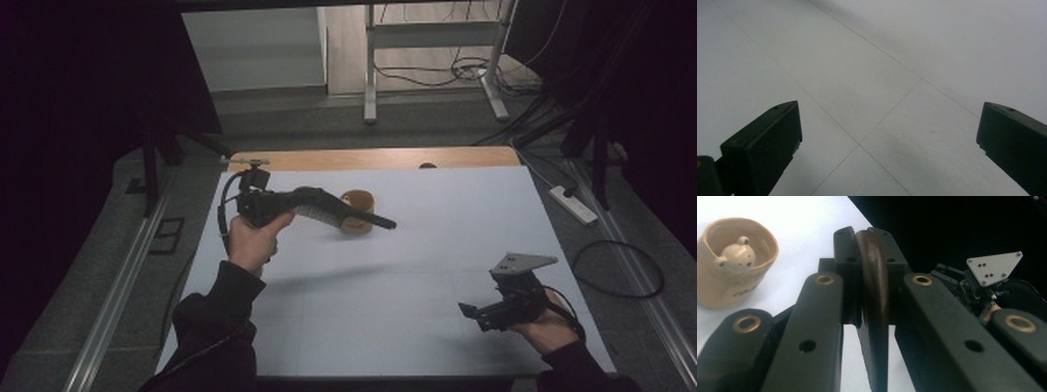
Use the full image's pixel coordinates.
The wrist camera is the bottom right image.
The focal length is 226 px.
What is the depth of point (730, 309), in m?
0.27
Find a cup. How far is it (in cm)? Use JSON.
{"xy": [723, 277], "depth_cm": 21.4}
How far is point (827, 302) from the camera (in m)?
0.07
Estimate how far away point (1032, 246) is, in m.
1.01
